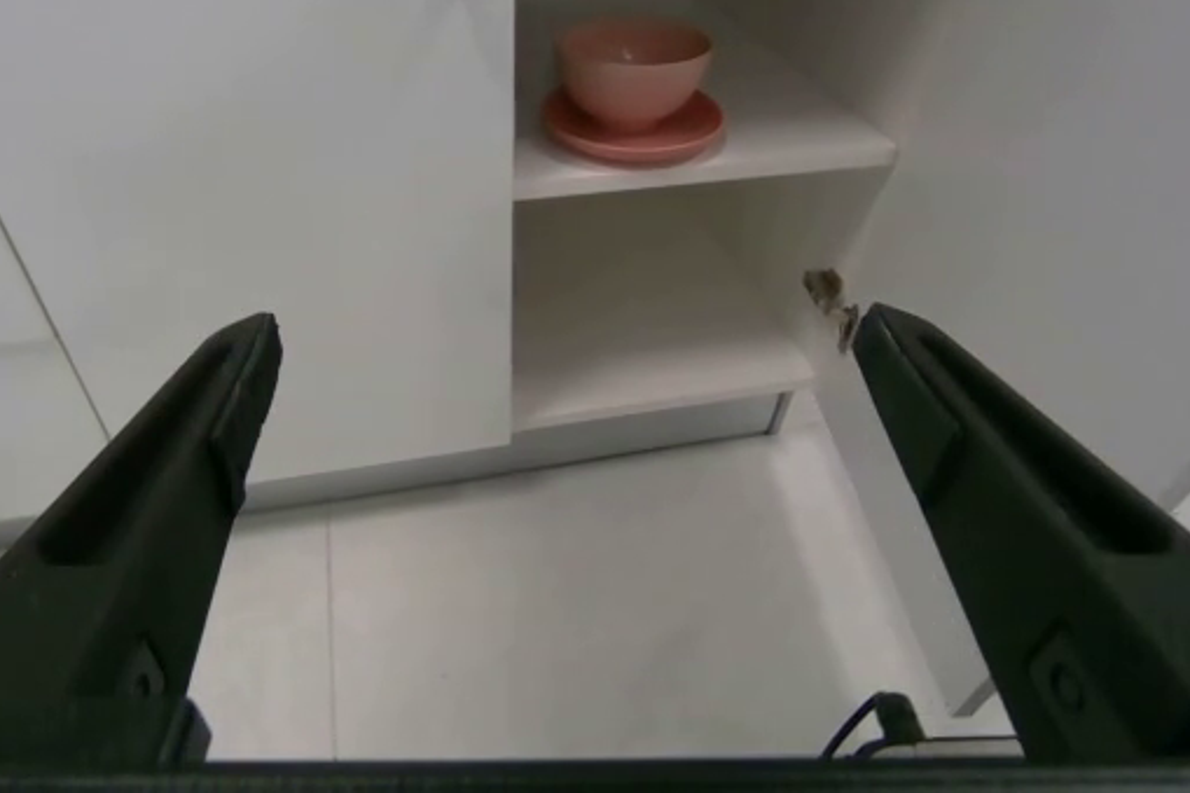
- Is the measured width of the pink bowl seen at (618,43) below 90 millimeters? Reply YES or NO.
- NO
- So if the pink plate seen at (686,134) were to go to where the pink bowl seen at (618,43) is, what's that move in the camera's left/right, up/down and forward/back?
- 54 millimeters left, 112 millimeters up and 63 millimeters forward
